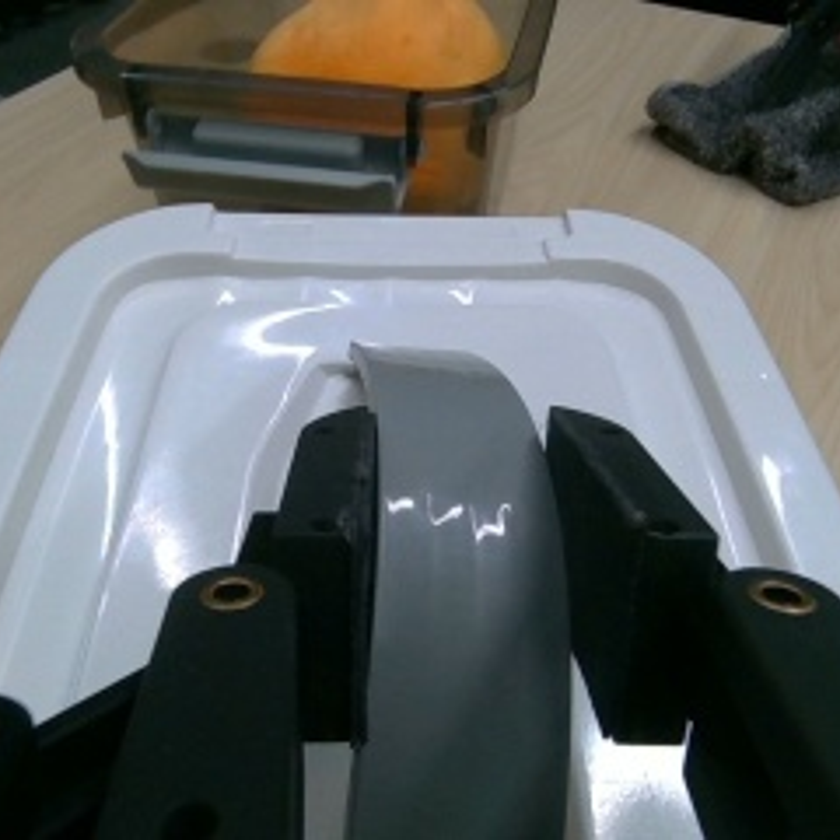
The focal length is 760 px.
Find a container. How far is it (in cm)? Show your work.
Pixel: (260, 138)
Endpoints: (103, 106), (519, 106)
Size in the image = 519 - 103 = 416 px
Real size ≈ 14.1 cm
Distance from the camera = focal length · real size / size in the image = 760 · 14.1 / 416 = 25.8 cm
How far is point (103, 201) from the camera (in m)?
0.432
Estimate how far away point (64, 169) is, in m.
0.457
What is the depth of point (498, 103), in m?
0.235
